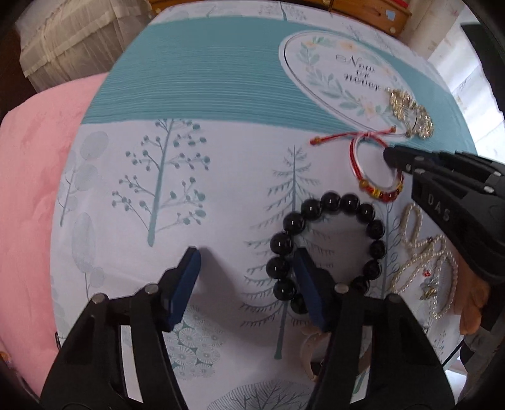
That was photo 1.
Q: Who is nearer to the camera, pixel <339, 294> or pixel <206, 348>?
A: pixel <339, 294>
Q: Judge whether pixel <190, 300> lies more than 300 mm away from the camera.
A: no
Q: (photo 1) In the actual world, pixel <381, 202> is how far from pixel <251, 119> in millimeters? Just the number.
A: 130
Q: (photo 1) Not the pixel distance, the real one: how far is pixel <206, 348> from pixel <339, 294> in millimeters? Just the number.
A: 106
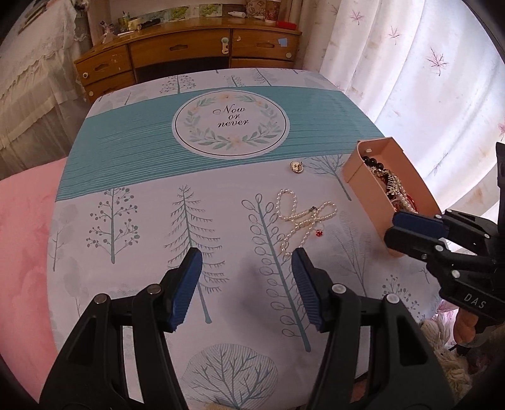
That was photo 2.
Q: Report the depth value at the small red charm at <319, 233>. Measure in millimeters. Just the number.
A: 212
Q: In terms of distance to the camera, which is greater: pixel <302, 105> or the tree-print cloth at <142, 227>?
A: pixel <302, 105>
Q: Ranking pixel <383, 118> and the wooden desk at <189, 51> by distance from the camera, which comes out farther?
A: wooden desk at <189, 51>
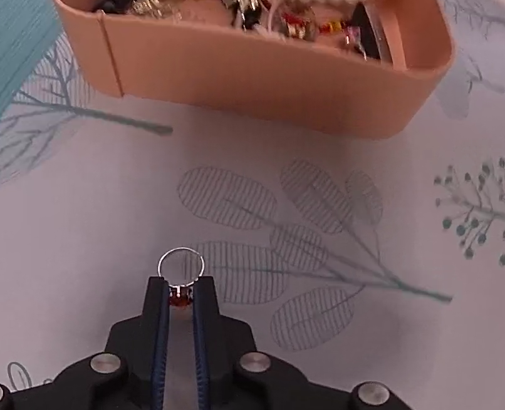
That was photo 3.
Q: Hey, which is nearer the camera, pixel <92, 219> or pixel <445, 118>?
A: pixel <92, 219>
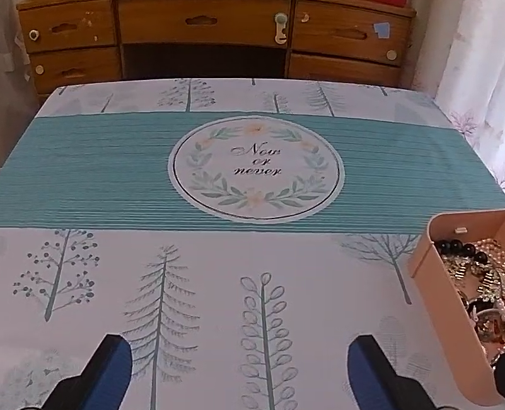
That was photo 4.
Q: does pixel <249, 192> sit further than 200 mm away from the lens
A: yes
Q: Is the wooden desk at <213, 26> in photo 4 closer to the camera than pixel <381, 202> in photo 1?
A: no
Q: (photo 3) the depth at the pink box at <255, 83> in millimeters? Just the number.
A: 148
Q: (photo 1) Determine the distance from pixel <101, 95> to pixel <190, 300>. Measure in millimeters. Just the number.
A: 252
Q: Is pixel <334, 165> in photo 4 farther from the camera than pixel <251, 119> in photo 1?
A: yes
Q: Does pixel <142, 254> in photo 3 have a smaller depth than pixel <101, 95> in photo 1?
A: yes
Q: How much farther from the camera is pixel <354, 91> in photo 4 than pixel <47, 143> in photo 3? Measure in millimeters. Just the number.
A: 467
